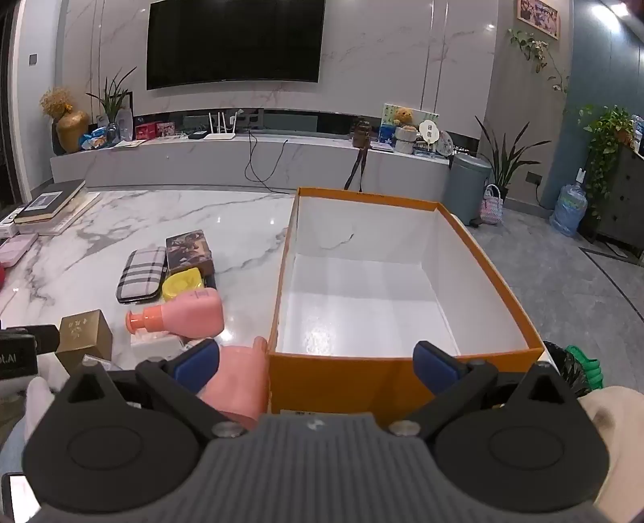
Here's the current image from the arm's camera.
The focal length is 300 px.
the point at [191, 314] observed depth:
0.9 ft
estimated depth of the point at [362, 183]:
5.8 ft
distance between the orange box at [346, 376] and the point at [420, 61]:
6.7 ft
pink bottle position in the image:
[185, 316]
